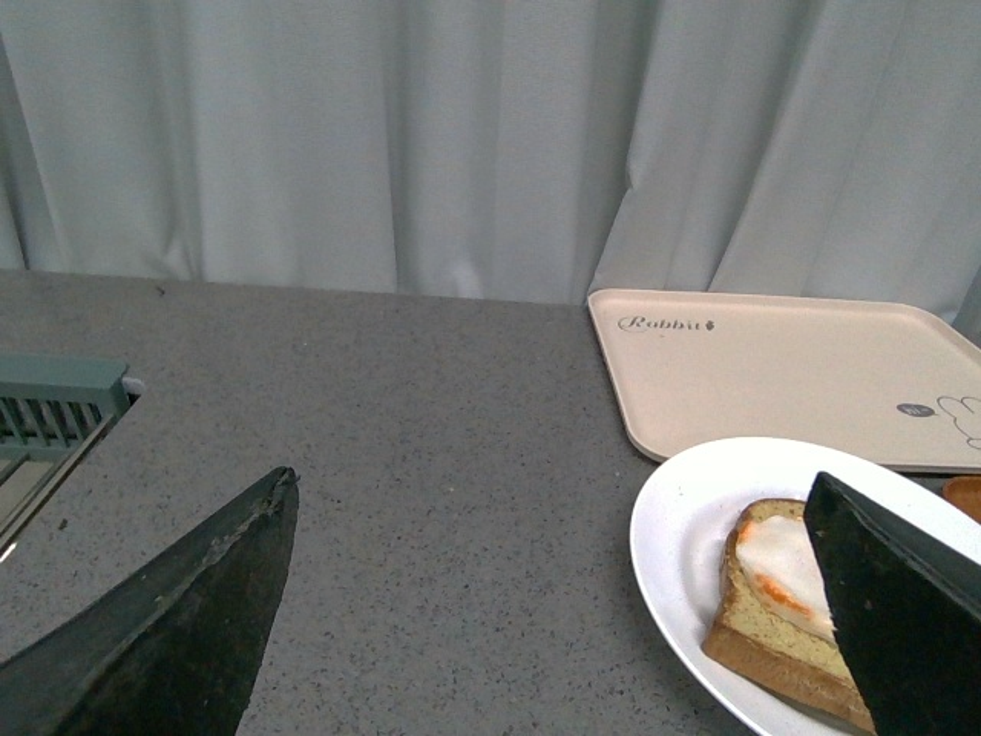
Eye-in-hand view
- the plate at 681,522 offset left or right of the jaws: Right 10.7 centimetres
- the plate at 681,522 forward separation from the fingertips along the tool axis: 20.1 centimetres
